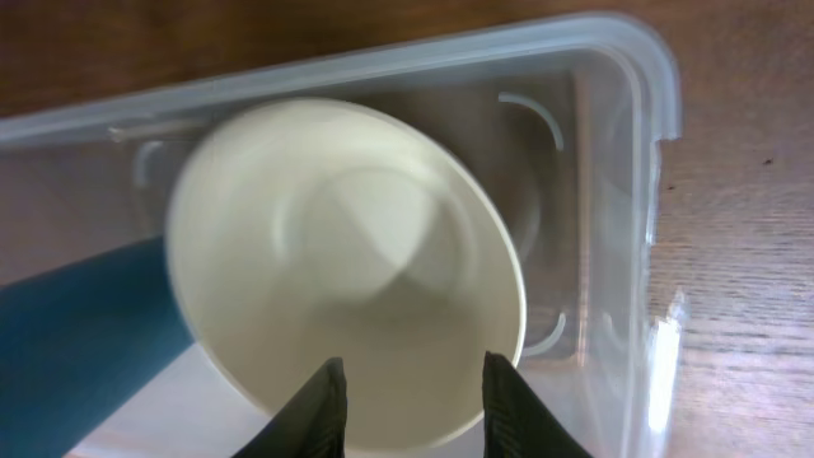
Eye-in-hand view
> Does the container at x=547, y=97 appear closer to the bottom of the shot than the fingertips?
no
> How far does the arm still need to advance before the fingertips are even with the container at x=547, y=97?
about 12.7 centimeters
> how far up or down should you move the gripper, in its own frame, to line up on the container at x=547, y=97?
up by 4.7 centimeters
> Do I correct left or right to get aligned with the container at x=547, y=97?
right
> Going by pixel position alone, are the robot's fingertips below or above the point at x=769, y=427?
above
